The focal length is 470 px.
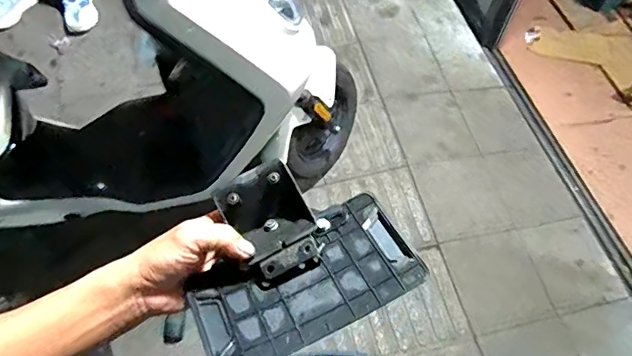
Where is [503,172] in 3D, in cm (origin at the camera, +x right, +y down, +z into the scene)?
(66.2, -2.0, 167.2)

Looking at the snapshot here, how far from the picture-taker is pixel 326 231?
453 millimetres

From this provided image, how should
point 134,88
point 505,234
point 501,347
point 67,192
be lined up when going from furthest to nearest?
point 134,88 → point 505,234 → point 501,347 → point 67,192

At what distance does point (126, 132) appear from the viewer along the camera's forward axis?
4.305 feet

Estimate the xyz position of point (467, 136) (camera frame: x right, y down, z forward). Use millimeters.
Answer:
(546, -149, 1709)

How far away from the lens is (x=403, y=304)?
1.398 m

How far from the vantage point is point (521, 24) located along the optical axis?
6.896 ft

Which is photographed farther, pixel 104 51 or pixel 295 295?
pixel 104 51

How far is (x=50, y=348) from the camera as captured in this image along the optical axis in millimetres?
390

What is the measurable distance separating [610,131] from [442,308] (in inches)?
42.52

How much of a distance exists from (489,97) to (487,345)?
0.961 m

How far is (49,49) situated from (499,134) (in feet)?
5.882

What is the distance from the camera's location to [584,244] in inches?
61.74

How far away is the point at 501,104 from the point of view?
185.9cm

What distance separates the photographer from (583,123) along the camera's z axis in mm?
1891

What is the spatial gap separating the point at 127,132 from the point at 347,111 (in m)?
0.667

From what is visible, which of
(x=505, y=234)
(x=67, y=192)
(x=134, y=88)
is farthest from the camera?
(x=134, y=88)

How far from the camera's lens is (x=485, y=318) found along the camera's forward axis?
1.417m

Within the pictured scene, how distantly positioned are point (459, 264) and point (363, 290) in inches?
45.29

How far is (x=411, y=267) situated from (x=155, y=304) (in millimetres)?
228

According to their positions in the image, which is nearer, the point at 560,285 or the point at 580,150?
the point at 560,285

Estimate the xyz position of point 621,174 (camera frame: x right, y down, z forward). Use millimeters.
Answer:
(1154, -13, 1787)
